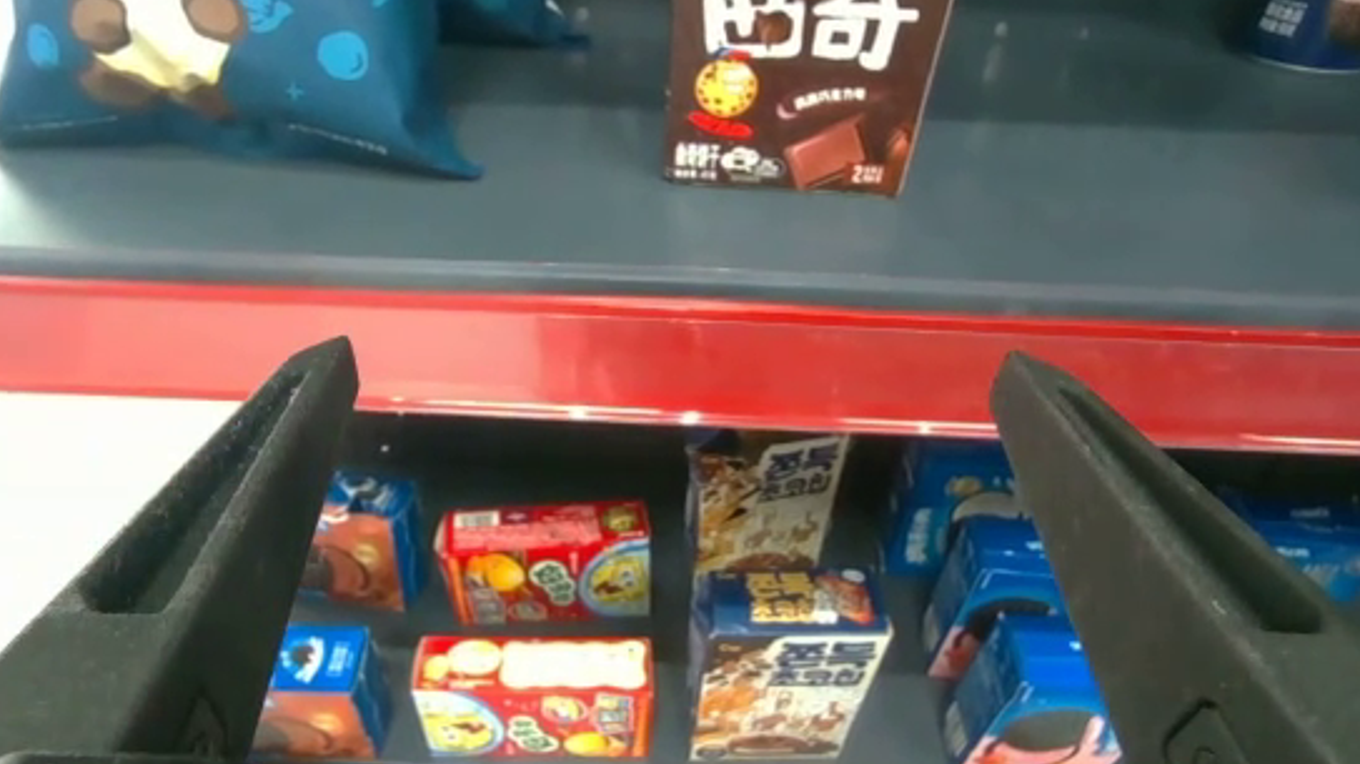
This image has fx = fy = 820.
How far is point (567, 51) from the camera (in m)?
0.42
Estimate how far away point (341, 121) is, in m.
0.30
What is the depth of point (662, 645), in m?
0.63
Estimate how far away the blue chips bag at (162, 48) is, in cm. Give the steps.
Physical size ≈ 15.6 cm
Edges: (13, 38), (432, 68)
Apparent size = √((432 − 13)² + (68 − 38)²) = 420 px
Distance from the camera = focal length × physical size ÷ apparent size = 820 × 15.6 ÷ 420 = 30.5 cm
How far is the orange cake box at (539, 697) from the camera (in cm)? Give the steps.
Physical size ≈ 15.2 cm
Edges: (414, 695), (651, 699)
Apparent size = √((651 − 414)² + (699 − 695)²) = 237 px
Distance from the camera = focal length × physical size ÷ apparent size = 820 × 15.2 ÷ 237 = 52.6 cm
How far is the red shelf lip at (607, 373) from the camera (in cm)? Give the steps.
Physical size ≈ 4.3 cm
Edges: (606, 420), (611, 295)
Apparent size = √((611 − 606)² + (420 − 295)²) = 125 px
Distance from the camera = focal length × physical size ÷ apparent size = 820 × 4.3 ÷ 125 = 28.2 cm
